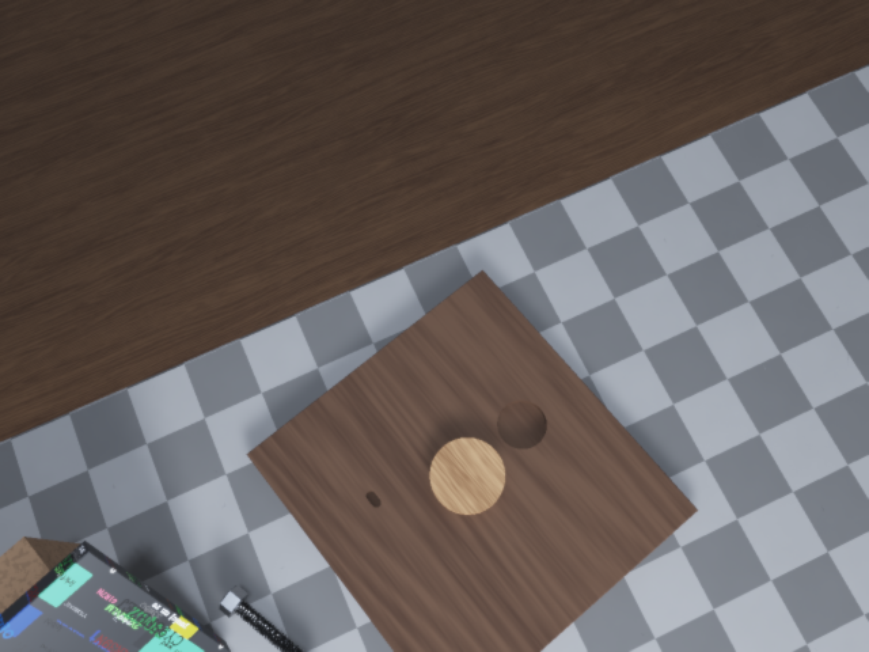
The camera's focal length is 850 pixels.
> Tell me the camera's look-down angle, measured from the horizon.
about 73 deg
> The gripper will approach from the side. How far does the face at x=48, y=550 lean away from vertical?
about 0 deg
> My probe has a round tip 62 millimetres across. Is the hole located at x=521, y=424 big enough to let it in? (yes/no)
no
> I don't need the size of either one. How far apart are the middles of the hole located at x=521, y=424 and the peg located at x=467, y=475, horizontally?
about 50 millimetres
